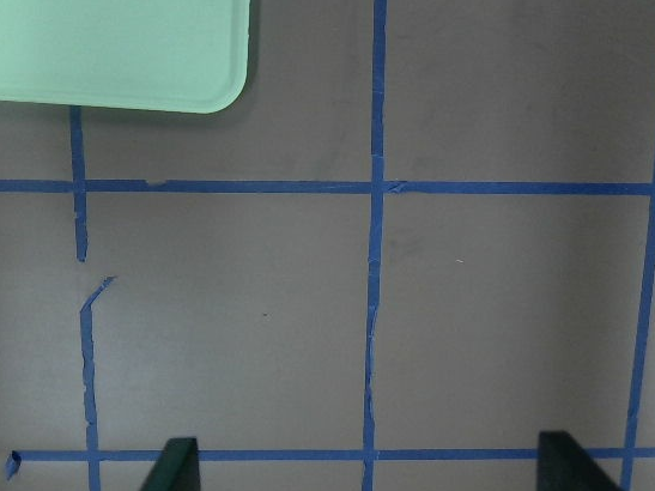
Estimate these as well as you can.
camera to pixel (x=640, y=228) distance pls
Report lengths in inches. ~18.3 in.
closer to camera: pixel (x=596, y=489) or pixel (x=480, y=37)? Pixel (x=596, y=489).
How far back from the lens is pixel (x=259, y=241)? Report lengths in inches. ~17.9 in.
